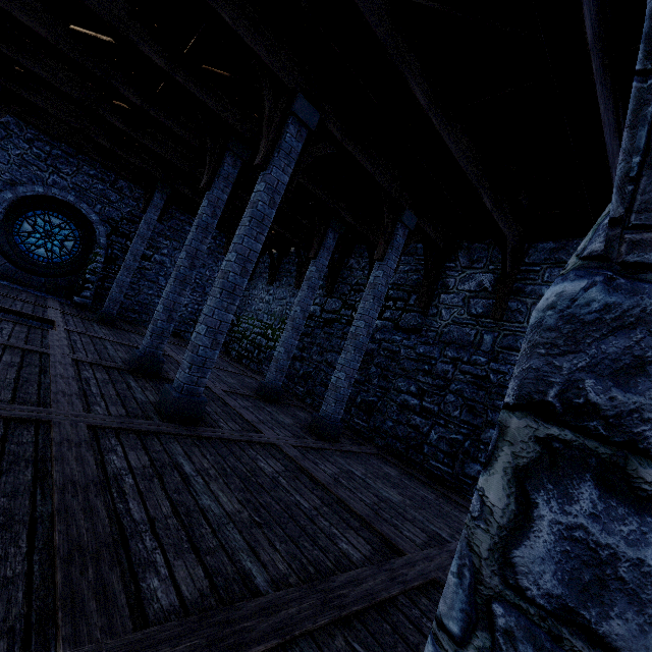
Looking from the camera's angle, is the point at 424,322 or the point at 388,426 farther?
the point at 424,322

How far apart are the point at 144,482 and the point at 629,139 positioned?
3931mm

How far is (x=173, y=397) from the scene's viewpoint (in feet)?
15.6

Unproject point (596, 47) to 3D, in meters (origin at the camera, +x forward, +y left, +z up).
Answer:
(3.36, -2.79, 2.87)

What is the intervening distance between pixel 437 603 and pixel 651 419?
9.55 ft

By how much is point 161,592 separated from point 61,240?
15.7 metres

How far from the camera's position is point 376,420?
848 centimetres

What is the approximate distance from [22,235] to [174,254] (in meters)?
5.28

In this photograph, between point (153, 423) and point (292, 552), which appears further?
point (153, 423)

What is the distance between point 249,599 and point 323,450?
13.2 feet

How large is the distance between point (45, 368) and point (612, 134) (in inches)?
342

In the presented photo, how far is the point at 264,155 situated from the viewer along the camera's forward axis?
203 inches

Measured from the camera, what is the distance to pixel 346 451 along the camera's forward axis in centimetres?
664

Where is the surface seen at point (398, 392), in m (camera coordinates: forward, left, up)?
(8.40, -1.88, -1.72)

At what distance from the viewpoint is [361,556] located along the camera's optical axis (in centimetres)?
313

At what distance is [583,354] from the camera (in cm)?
108

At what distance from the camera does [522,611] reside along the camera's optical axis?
3.23ft

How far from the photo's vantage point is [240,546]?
2.64m

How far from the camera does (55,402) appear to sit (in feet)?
12.7

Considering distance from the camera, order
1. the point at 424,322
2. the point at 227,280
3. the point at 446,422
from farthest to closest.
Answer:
the point at 424,322
the point at 446,422
the point at 227,280

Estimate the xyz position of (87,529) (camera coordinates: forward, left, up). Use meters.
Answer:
(2.19, 1.61, -1.37)

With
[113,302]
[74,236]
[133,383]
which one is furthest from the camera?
[74,236]

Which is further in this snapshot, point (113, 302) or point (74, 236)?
point (74, 236)
